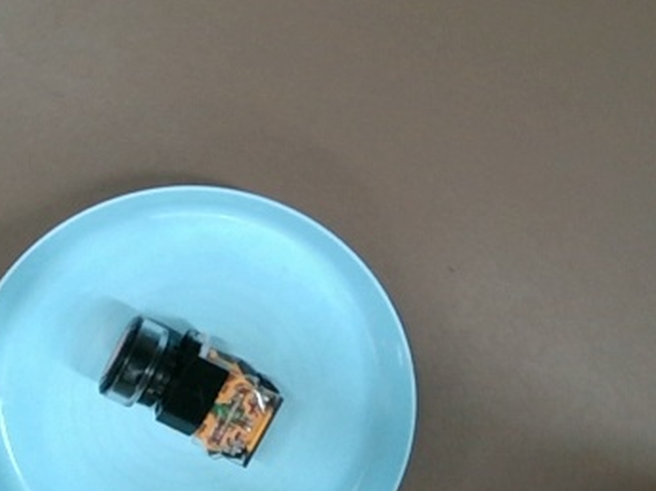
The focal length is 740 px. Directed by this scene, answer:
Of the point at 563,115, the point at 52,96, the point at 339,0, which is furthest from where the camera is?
the point at 563,115

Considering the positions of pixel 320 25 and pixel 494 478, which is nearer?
pixel 320 25

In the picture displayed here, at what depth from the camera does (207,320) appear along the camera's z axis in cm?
30.8

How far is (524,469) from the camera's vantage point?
348 millimetres

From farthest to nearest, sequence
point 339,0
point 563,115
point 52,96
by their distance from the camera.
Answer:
point 563,115 > point 339,0 > point 52,96

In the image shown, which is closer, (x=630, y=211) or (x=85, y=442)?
(x=85, y=442)

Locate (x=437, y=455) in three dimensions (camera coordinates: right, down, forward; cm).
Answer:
(4.9, 9.6, 33.8)

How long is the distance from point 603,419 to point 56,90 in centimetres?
28.3

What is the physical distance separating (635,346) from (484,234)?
9.2 centimetres

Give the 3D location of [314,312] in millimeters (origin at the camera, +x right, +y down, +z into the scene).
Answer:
(-6, 29, 315)

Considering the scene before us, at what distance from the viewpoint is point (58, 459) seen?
0.300 metres

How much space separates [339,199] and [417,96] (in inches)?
2.14

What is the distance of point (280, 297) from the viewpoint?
12.29 inches

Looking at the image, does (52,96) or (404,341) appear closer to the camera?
(52,96)

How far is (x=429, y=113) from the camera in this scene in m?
0.324

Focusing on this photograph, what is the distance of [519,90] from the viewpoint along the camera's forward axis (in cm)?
33.1

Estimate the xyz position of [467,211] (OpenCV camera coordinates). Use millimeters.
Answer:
(60, -14, 331)

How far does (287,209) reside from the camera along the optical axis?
0.973 feet

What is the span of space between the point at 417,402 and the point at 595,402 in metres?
0.085

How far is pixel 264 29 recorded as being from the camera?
307mm

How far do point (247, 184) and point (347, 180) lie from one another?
0.042 meters

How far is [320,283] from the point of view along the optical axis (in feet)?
1.028

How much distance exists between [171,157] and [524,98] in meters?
0.153
